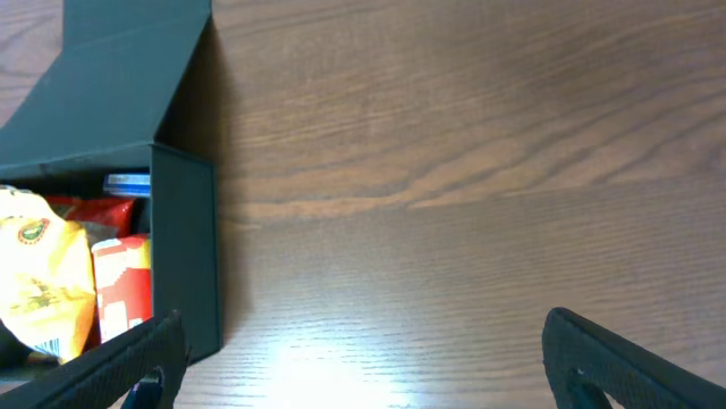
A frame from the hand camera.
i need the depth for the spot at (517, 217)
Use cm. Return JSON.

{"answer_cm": 29.3}

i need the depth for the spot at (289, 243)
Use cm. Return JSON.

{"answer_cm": 33.8}

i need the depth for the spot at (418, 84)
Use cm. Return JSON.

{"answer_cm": 32.4}

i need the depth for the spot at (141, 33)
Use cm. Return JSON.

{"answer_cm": 40.0}

